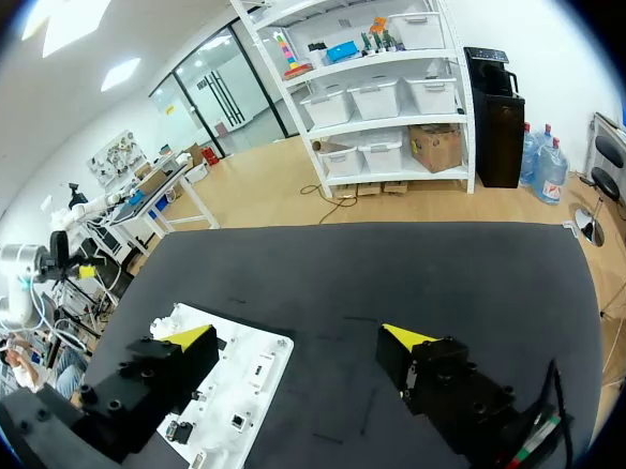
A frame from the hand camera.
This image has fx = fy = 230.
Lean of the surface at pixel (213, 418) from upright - 90°
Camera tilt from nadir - 51°
